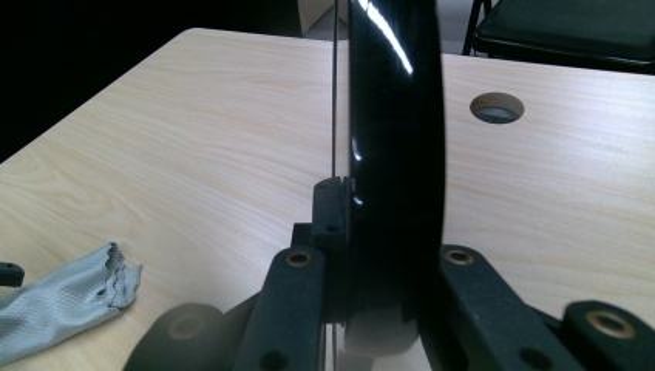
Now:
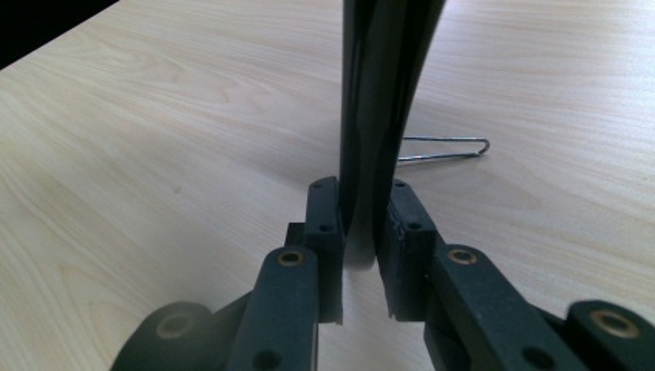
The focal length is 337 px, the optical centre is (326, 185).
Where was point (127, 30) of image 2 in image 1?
[84, 155]
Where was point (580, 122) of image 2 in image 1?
hidden
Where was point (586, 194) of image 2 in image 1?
out of view
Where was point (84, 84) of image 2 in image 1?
[37, 233]
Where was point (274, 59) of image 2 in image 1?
[232, 213]
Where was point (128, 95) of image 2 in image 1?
[84, 253]
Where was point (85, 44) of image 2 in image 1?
[40, 171]
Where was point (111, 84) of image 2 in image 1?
[66, 235]
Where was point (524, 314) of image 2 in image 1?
on the gripper
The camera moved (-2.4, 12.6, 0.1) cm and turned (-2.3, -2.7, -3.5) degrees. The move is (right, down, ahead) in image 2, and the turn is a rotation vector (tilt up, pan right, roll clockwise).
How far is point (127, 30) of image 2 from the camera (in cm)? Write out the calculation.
In image 1: (84, 155)
Lens distortion: small
Corrected for the turn = (84, 155) rotated by (2.3, 2.7, 3.5) degrees = (109, 129)
Shift in y = 129 - 30 = 99 px
Pixels from centre = 129 - 185 = -56 px
Depth = (focal length * move down - pixels from centre * move ahead) / shift = (337 * 12.6 - (-56) * 0.1) / 99 = (4246.2 - (-5.6)) / 99 = 4251.8 / 99 = 42.9 cm
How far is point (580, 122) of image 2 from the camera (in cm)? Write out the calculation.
In image 1: hidden, so can't triangulate
Depth by eye: about 20.4 cm
